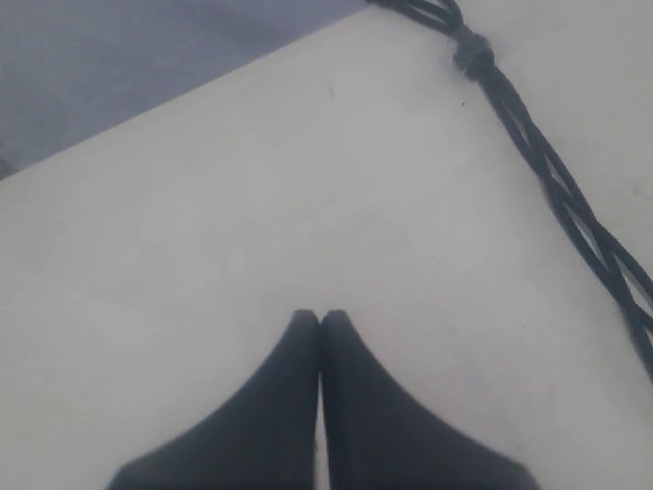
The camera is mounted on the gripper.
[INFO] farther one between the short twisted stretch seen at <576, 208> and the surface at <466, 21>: the surface at <466, 21>
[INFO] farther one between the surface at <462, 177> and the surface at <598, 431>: the surface at <462, 177>
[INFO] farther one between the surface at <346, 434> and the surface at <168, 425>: the surface at <168, 425>
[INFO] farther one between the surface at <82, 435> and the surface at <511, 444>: the surface at <82, 435>
